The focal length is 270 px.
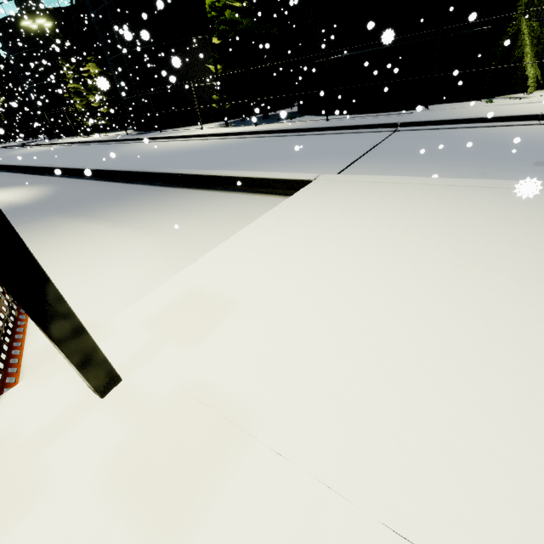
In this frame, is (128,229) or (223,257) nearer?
(223,257)

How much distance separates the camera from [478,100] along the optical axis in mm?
13812

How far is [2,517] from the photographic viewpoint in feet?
4.95

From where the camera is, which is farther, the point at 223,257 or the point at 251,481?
the point at 223,257

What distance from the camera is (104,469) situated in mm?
1633

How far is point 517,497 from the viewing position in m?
1.30

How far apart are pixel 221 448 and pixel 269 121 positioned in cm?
2129

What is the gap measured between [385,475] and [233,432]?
0.89 metres

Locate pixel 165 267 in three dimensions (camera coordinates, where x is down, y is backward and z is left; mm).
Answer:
(-71, -4137, 1622)

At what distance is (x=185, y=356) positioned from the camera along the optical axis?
2.28 m

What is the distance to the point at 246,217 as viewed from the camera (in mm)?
5938

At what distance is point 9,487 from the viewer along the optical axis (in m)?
1.62

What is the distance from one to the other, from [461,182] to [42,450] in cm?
615

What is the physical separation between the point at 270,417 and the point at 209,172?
7240mm

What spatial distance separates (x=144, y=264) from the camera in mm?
4141

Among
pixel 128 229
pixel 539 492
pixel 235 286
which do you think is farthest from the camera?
pixel 128 229

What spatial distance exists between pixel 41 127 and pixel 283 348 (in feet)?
188

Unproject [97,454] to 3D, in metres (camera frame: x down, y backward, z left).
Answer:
(1.15, -1.71, 1.10)

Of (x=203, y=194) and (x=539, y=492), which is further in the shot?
(x=203, y=194)

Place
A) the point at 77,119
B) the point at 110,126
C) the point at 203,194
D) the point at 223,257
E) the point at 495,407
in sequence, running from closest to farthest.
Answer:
the point at 495,407, the point at 223,257, the point at 203,194, the point at 77,119, the point at 110,126

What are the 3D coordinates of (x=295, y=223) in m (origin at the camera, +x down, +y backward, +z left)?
(-0.74, -4.17, -0.36)

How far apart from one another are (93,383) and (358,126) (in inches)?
521

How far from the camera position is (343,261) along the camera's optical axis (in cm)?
314
